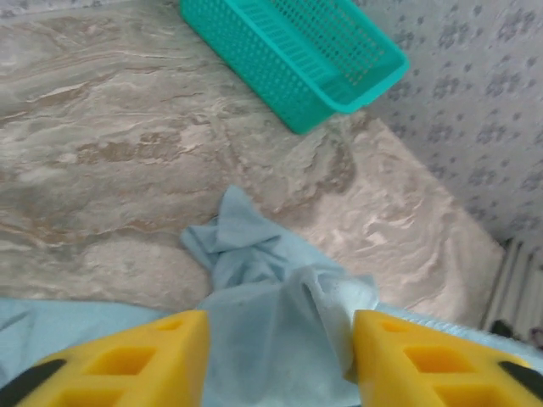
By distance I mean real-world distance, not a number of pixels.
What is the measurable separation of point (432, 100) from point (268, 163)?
0.373 m

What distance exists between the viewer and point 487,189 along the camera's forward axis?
25.14 inches

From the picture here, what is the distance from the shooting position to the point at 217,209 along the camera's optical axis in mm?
396

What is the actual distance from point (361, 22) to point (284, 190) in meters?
0.343

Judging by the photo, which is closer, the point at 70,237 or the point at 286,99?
the point at 70,237

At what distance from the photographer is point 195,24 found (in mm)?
506

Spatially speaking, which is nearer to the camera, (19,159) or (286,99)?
(19,159)

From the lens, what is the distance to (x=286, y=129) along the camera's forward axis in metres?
0.510

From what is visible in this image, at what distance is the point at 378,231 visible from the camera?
0.493 meters

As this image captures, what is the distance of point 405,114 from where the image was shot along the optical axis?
669 millimetres

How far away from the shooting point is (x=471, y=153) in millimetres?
626

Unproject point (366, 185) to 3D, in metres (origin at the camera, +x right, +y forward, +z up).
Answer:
(0.143, 0.528, 0.030)

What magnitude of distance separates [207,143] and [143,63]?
0.482ft

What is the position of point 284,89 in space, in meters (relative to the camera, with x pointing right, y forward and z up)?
(0.012, 0.457, 0.158)

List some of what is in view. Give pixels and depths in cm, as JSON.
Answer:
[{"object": "teal plastic basket", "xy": [280, 86], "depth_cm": 45.9}]

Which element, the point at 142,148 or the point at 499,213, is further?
the point at 499,213

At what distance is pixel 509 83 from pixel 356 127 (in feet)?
0.824

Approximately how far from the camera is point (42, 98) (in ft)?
1.203
